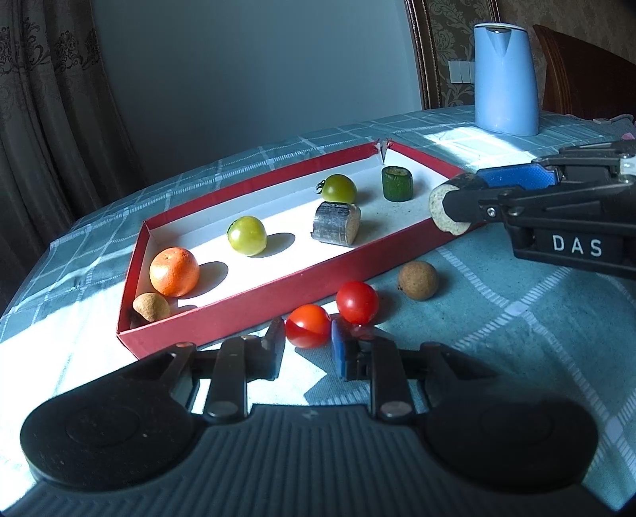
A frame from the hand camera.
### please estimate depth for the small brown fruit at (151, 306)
about 0.189 m

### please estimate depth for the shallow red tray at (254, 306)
about 0.181 m

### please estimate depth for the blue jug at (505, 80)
about 0.399 m

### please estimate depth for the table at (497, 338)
about 0.139 m

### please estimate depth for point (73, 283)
about 0.291 m

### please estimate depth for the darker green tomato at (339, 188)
about 0.286 m

